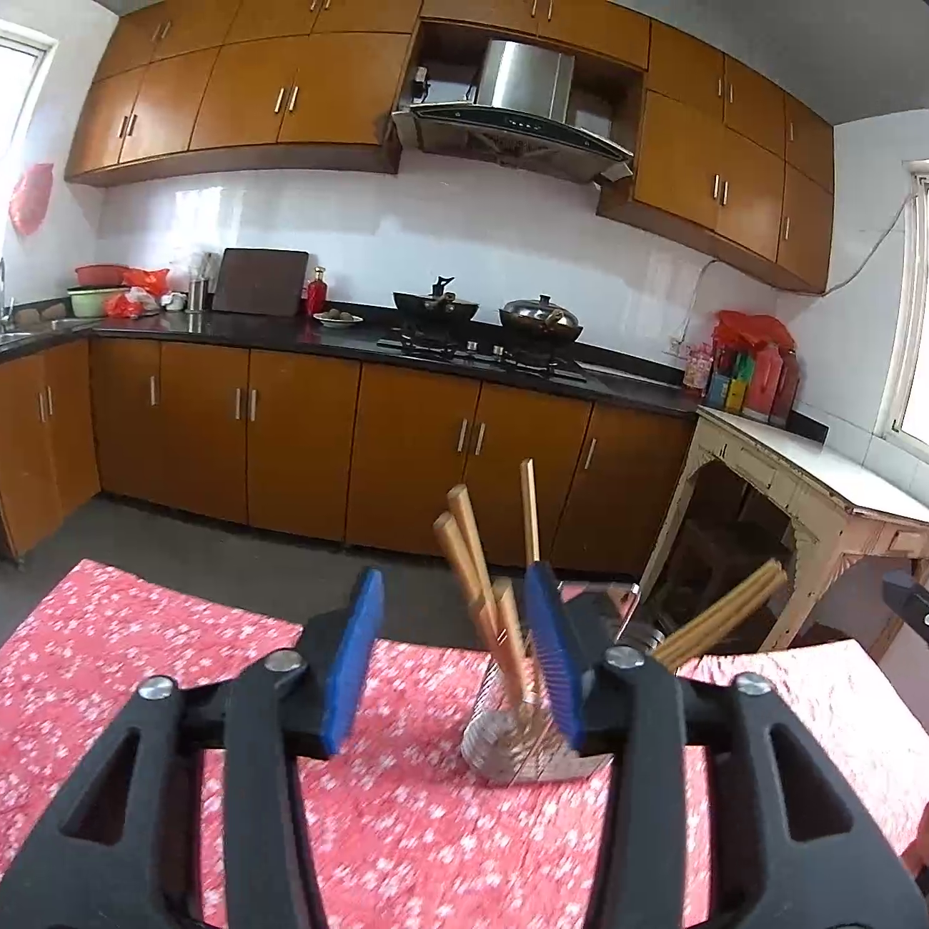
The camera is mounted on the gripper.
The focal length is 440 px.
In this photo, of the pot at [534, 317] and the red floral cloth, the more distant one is the pot.
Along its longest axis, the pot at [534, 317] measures 29 centimetres.
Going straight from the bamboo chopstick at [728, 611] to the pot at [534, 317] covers 136 centimetres.
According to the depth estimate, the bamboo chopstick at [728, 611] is 27 centimetres from the camera.
